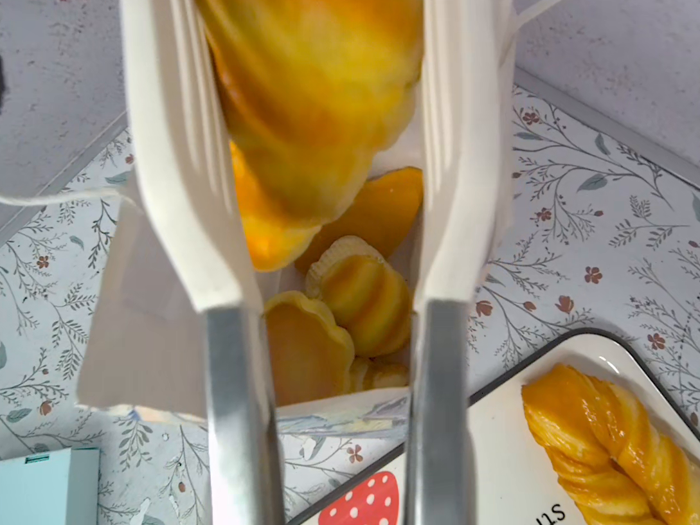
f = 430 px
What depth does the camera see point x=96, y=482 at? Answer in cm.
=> about 37.0 centimetres
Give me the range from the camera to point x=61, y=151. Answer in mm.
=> about 537 millimetres
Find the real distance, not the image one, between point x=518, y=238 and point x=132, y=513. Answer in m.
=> about 0.423 metres
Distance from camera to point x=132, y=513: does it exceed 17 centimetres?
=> yes
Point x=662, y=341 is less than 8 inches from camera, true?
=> no
